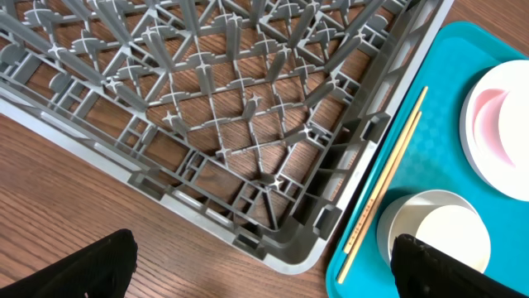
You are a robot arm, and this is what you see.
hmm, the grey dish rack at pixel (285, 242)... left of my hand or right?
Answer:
right
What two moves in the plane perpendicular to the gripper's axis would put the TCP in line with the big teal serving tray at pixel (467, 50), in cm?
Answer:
28.0 to the right; 3.3 up
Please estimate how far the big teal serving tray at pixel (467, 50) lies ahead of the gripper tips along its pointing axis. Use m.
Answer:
0.321
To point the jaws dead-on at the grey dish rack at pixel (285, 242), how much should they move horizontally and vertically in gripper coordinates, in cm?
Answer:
2.0 to the right; 12.5 down
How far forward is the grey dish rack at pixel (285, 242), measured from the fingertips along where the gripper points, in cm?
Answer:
12.5
